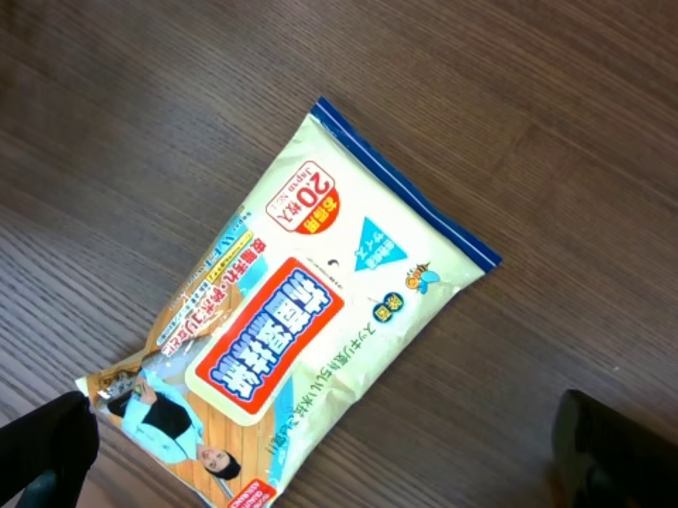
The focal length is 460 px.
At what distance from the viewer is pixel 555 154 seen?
0.905 feet

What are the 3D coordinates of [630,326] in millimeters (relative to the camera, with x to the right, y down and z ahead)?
(181, 45, 288)

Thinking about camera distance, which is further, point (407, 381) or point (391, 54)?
point (407, 381)

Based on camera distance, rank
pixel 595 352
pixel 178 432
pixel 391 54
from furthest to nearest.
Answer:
pixel 595 352 → pixel 391 54 → pixel 178 432

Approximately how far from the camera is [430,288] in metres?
0.260

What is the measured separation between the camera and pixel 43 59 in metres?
0.268

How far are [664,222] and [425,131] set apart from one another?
0.509ft

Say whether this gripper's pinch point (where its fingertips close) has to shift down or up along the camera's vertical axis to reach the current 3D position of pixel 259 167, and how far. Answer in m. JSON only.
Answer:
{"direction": "up", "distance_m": 0.087}

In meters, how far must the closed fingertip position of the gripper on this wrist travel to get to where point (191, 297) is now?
0.170

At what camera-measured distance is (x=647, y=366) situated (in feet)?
0.955

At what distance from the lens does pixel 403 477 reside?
30.0 centimetres

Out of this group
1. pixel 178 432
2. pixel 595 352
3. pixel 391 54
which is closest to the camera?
pixel 178 432

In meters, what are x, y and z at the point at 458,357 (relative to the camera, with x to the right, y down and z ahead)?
(0.075, 0.065, 0.290)

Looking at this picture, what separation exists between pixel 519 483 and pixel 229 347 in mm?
210

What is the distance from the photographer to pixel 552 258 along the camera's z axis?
11.15 inches

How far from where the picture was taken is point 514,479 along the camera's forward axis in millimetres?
300

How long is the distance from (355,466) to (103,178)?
9.57 inches

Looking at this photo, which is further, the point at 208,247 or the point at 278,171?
the point at 208,247

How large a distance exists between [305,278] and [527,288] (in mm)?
138

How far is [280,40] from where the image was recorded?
26.8cm

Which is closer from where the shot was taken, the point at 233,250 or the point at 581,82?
the point at 233,250

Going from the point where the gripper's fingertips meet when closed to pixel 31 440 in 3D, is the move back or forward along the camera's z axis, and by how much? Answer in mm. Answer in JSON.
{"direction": "back", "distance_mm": 21}

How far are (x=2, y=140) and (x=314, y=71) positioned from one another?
19.6 cm

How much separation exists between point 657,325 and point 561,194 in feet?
0.339

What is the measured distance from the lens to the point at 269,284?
251 millimetres

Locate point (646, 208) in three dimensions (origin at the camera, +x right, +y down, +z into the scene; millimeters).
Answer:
(185, -28, 280)

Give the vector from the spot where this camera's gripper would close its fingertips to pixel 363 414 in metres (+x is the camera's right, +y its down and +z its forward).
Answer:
(0.019, 0.069, 0.200)
